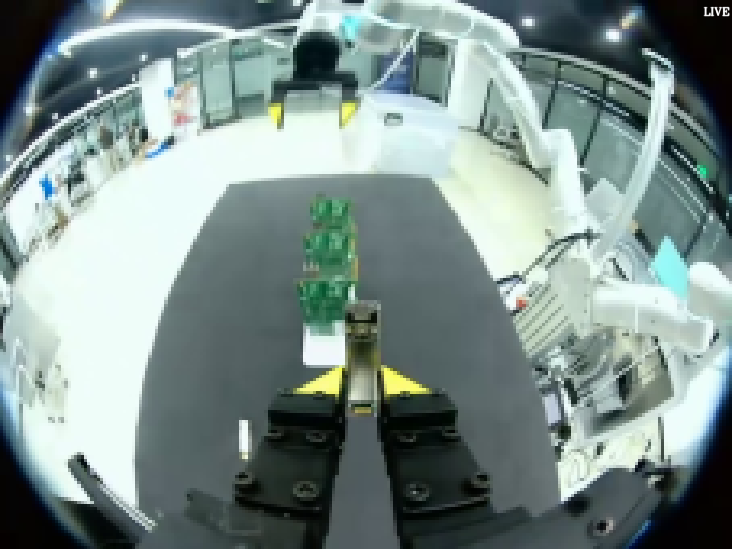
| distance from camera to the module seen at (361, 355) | 0.10 m |
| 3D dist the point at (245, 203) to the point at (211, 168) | 3.00 m |
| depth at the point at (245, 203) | 0.60 m |
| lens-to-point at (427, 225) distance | 0.58 m |
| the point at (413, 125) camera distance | 2.01 m |
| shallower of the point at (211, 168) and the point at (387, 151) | the point at (387, 151) |
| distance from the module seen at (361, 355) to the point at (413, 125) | 2.50 m |
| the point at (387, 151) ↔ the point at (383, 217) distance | 1.98 m |
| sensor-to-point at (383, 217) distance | 0.58 m |
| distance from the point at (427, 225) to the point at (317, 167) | 2.36 m |
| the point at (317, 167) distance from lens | 2.51 m |
